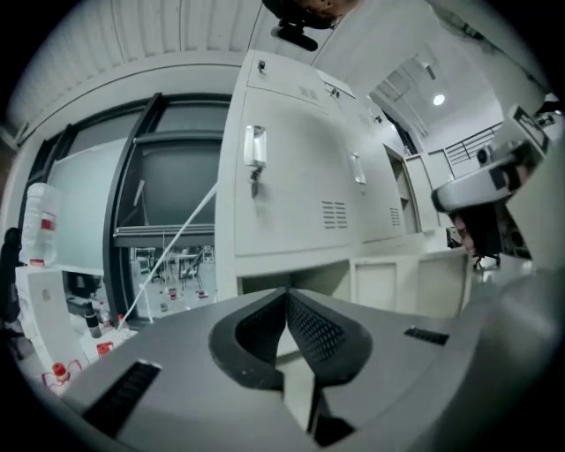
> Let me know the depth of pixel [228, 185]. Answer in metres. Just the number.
0.190
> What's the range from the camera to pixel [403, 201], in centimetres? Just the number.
61.2
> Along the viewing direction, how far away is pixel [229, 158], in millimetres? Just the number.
198
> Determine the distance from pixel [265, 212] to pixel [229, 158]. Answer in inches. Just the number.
4.3
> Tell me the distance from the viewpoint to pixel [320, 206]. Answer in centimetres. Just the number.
24.7
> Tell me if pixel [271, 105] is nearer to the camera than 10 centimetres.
No.
